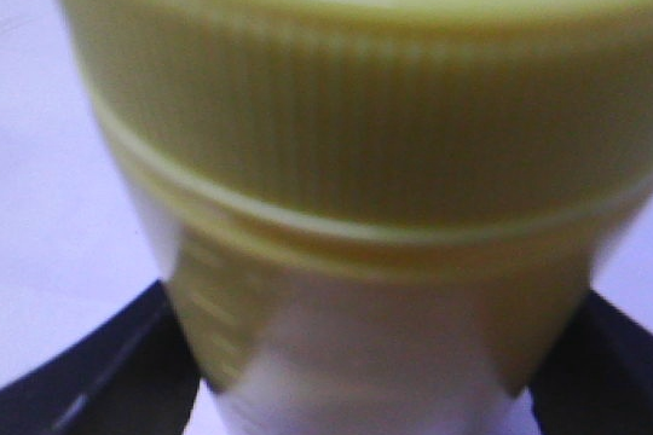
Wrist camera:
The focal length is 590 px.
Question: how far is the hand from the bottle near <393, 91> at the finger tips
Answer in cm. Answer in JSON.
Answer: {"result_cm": 5.5}

